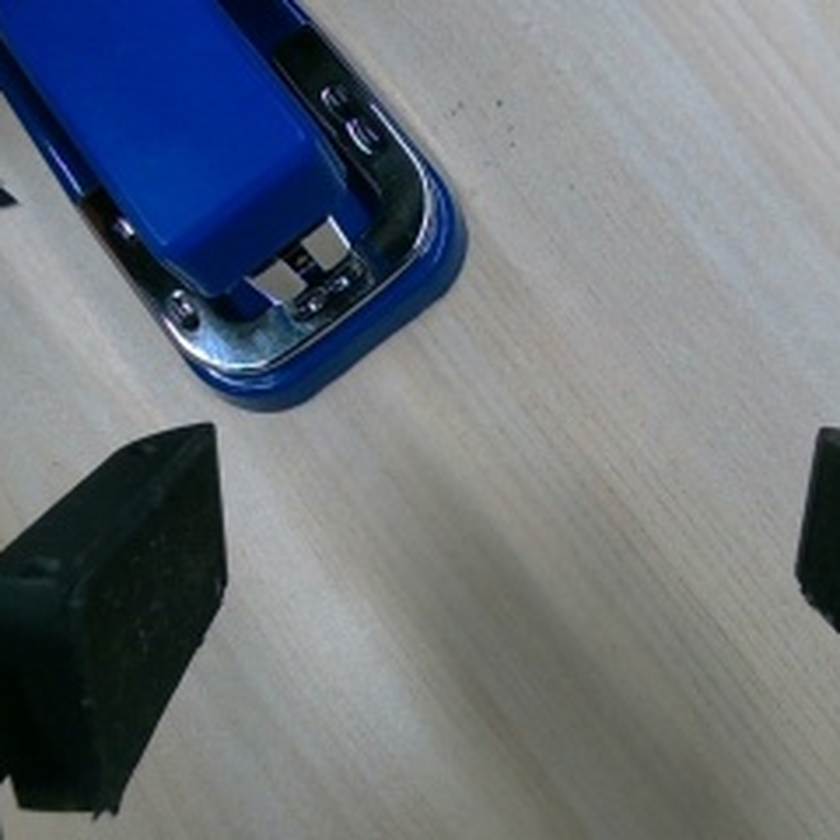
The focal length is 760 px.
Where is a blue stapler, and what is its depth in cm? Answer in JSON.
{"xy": [260, 194], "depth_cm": 8.7}
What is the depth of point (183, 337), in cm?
13.3
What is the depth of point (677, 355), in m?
0.142
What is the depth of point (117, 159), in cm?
8.8
